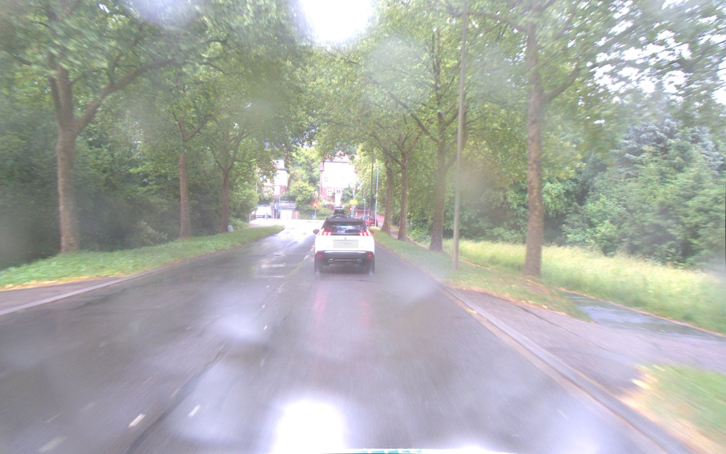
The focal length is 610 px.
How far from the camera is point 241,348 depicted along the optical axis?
719 cm

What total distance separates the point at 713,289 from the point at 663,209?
18120 mm

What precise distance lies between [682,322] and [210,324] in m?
14.8

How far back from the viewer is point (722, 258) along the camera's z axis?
30.2 metres

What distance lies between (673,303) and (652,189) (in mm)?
24323

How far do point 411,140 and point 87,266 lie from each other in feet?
110

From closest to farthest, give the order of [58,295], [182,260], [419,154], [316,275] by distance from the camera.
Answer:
[58,295], [316,275], [182,260], [419,154]

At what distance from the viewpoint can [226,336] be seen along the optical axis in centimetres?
789

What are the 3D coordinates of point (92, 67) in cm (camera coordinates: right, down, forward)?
(-736, -395, 1627)

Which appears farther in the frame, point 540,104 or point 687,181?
point 687,181

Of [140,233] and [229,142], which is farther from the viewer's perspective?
[229,142]

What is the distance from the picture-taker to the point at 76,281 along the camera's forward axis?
14300mm

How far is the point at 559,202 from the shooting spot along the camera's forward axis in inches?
2408

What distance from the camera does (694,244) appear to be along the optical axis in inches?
1358

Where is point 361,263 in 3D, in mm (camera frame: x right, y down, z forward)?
(-208, 1080, 17000)

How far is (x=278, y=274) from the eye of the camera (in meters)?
16.8

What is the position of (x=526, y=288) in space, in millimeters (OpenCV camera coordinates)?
(3735, 1478, 14504)

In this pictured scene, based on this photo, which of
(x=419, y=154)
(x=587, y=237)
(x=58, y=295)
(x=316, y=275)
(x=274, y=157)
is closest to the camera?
(x=58, y=295)

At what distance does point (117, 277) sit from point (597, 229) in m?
39.4

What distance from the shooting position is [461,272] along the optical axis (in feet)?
54.1

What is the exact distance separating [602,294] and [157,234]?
36.9m

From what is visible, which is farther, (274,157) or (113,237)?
(274,157)

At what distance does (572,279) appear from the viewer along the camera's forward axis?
27.3m
